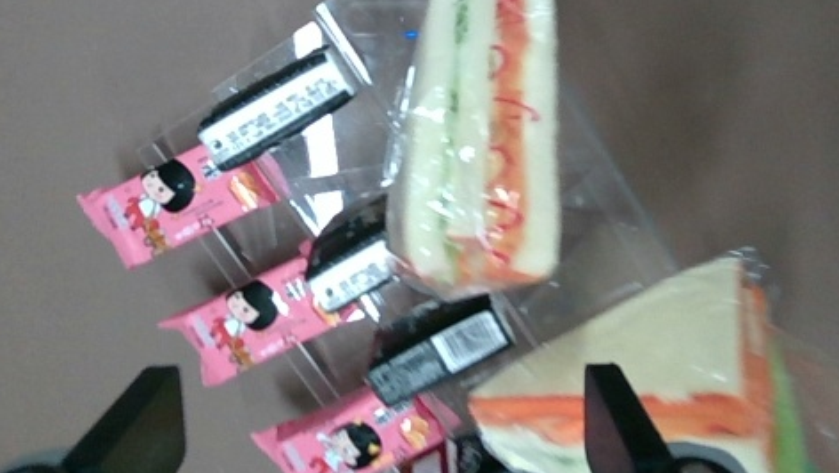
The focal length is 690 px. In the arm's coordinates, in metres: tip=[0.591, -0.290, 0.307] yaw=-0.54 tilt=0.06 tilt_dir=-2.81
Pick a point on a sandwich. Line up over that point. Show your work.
Sandwich: at (482, 121)
Going straight down, the gripper lands at: (408, 277)
Error right in the image ≈ 0.024 m
Error up in the image ≈ 0.045 m
Image right, in the arm's axes = (cos(yaw), sin(yaw)) = (cos(-0.54), sin(-0.54)) = (0.858, -0.514)
Image up, in the arm's axes = (-sin(yaw), cos(yaw)) = (0.514, 0.858)
Move = error right × image right + error up × image up = 0.024 × (0.858, -0.514) + 0.045 × (0.514, 0.858) = (0.044, 0.026) m
New position = tip + move = (0.591, -0.290) + (0.044, 0.026) = (0.635, -0.264) m
Length of the move = √(0.044² + 0.026²) = 0.051 m
Lined up before moving (within 0.02 m)? 0.051 ≥ 0.02, so no
